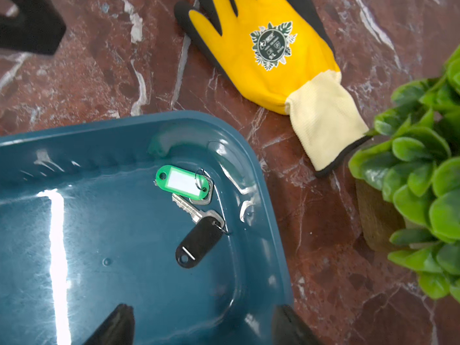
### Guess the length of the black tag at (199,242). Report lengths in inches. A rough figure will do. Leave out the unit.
2

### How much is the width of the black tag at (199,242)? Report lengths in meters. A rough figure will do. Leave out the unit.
0.02

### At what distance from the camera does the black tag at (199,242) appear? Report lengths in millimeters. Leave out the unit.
192

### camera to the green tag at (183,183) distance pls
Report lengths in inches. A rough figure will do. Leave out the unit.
8

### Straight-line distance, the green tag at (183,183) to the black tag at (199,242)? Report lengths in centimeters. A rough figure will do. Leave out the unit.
5

